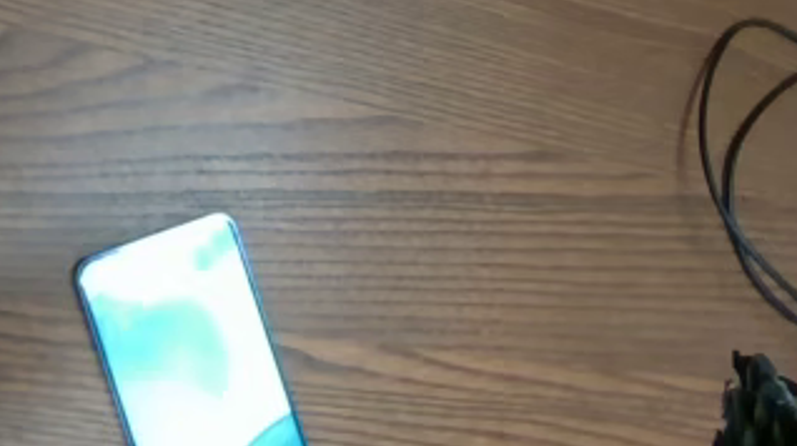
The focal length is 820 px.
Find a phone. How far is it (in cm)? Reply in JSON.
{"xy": [169, 294], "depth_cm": 37.2}
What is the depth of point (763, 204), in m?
0.540
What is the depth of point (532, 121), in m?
0.476
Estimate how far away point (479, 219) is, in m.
0.452
